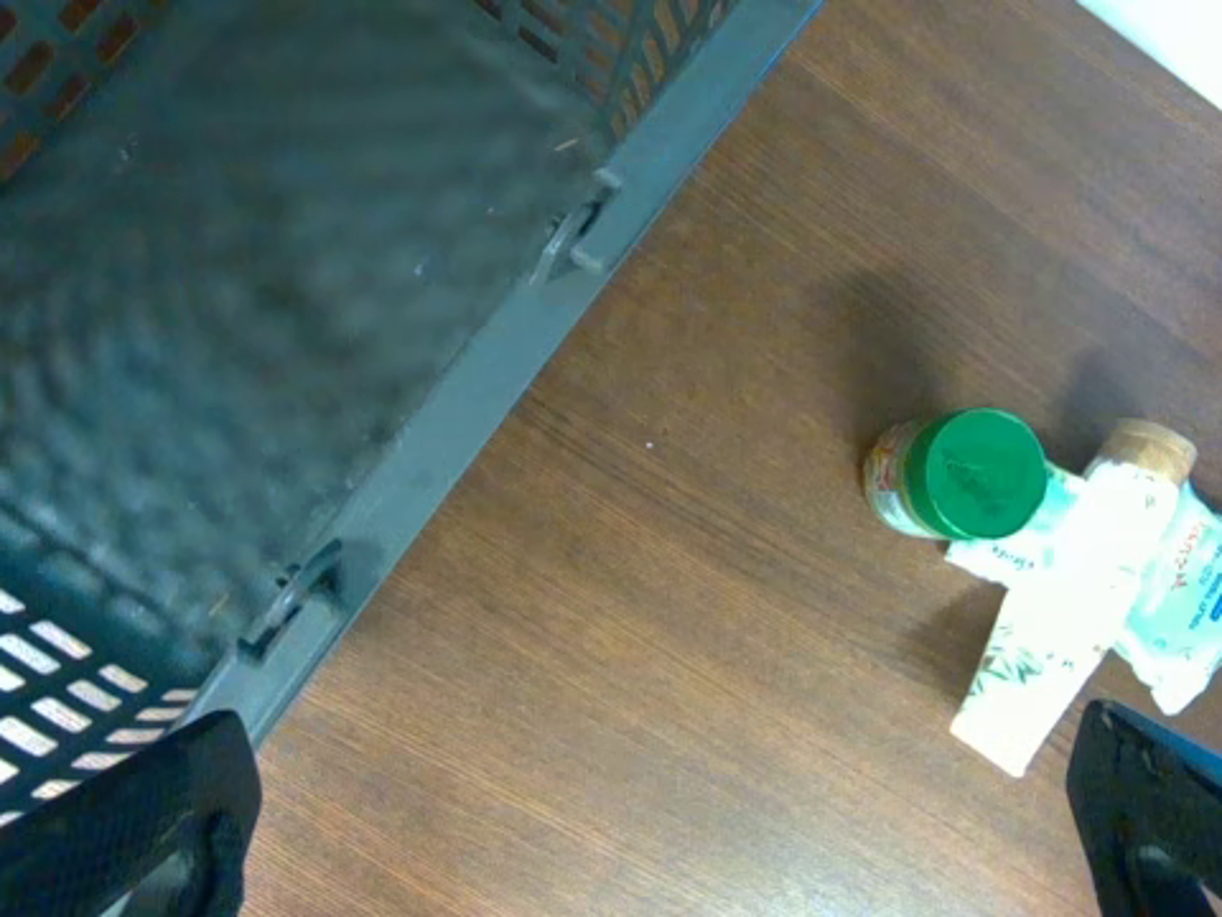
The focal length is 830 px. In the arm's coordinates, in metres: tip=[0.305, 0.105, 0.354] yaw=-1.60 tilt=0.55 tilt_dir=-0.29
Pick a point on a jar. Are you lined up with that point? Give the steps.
Jar: pixel (958, 472)
Where the gripper would land: (562, 567)
Gap right in the picture ≈ 0.189 m
Gap up in the picture ≈ 0.052 m
Picture right, in the arm's axes = (cos(yaw), sin(yaw)) = (cos(-1.60), sin(-1.60)) = (-0.029, -1.000)
Picture up, in the arm's axes = (-sin(yaw), cos(yaw)) = (1.000, -0.029)
Move = gap right × picture right + gap up × picture up = 0.189 × (-0.029, -1.000) + 0.052 × (1.000, -0.029) = (0.047, -0.191) m
New position = tip + move = (0.305, 0.105) + (0.047, -0.191) = (0.352, -0.086) m
Length of the move = √(0.047² + (-0.191)²) = 0.197 m
Lined up (within 0.02 m)? 0.197 ≥ 0.02, so no
